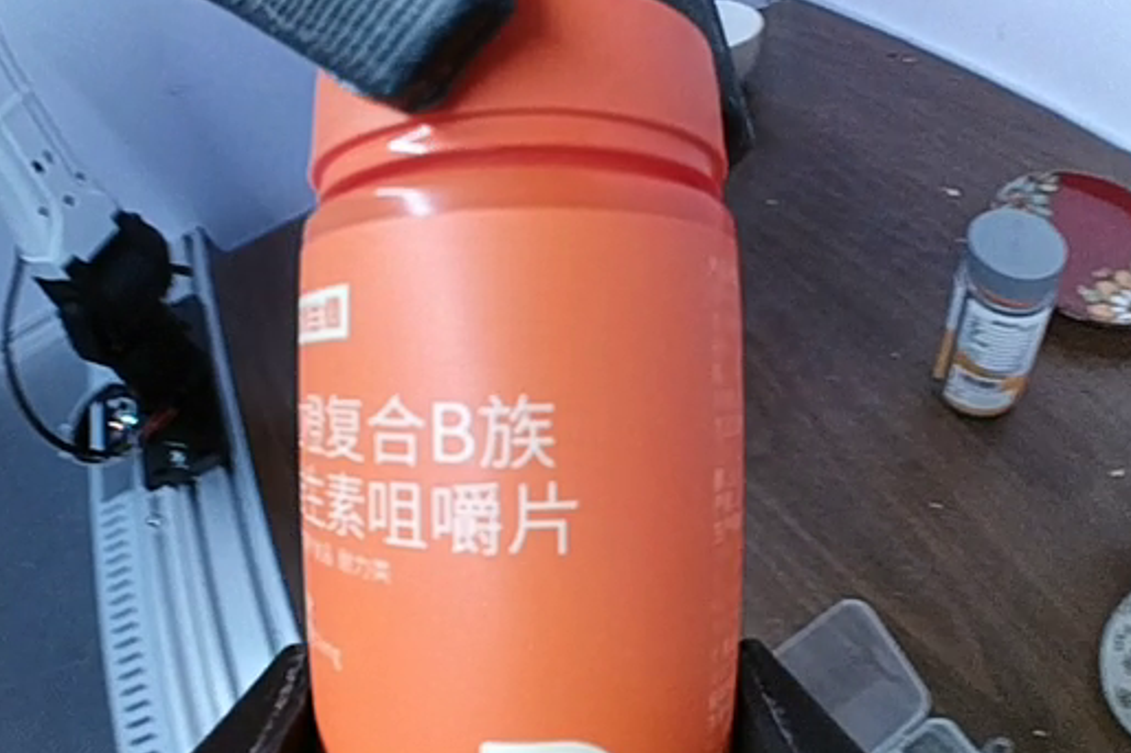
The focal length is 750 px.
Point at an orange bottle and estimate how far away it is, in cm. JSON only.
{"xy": [523, 405], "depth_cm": 6.3}
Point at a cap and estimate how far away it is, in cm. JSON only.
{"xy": [1015, 257], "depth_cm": 29.2}
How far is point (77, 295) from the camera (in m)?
0.409
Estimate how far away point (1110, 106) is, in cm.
49.0
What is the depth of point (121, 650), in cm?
36.7
